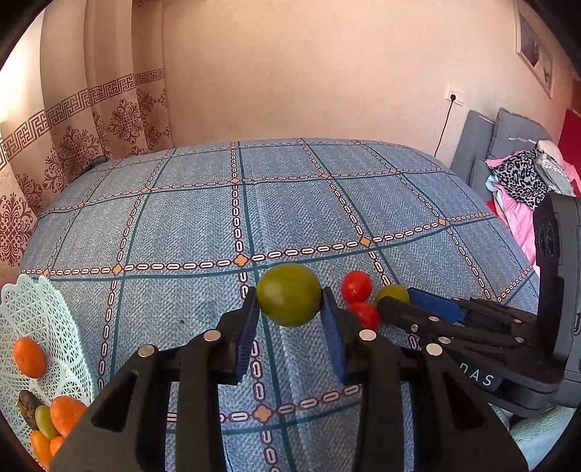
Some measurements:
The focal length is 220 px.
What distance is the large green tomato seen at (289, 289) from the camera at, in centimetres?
10.4 centimetres.
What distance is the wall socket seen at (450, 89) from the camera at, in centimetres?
80.4 centimetres.
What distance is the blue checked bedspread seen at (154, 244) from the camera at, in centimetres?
19.4 centimetres.
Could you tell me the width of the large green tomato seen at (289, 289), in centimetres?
3.2 centimetres.
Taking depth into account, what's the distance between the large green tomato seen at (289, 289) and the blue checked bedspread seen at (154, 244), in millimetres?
161 millimetres.
